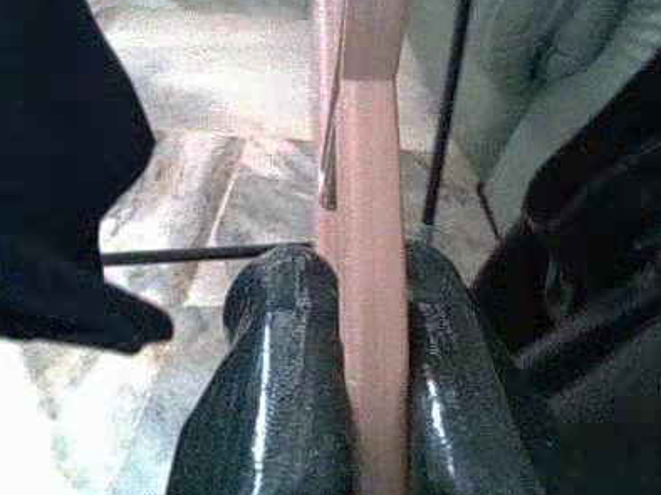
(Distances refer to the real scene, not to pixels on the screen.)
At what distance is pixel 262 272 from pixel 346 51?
26 mm

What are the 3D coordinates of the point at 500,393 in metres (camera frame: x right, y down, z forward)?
(0.016, 0.014, 0.065)

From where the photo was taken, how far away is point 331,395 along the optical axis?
0.063 meters

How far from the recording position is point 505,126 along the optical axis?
0.906m

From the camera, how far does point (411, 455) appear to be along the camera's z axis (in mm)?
64

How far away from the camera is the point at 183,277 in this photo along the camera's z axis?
89.4 centimetres

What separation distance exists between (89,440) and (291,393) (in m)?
0.771

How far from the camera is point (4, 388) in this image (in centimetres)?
77.8

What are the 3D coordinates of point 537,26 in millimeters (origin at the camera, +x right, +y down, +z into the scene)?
(229, -245, 754)

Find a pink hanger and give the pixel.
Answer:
(374, 84)

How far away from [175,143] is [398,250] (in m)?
0.978

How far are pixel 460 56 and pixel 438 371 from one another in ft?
2.726

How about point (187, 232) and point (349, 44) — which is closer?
point (349, 44)

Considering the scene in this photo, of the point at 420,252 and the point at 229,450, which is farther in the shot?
the point at 420,252

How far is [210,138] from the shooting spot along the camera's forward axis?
1019 millimetres

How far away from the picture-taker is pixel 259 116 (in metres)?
1.052

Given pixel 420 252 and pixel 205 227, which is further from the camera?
pixel 205 227

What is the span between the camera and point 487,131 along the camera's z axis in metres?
0.943
